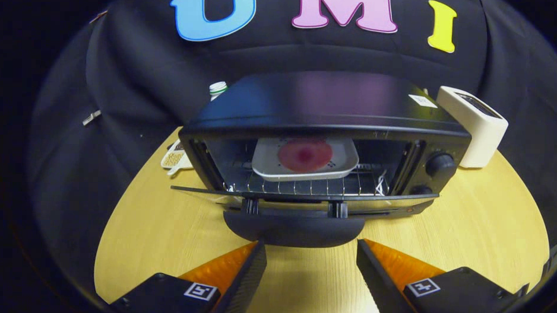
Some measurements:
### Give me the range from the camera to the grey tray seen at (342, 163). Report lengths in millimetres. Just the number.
254

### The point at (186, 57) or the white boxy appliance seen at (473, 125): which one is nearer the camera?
white boxy appliance seen at (473, 125)

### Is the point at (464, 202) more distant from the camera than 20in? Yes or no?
No.

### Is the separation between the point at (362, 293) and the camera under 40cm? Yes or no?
Yes.

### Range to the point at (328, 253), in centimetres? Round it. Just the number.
22

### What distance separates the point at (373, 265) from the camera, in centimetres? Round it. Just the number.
9

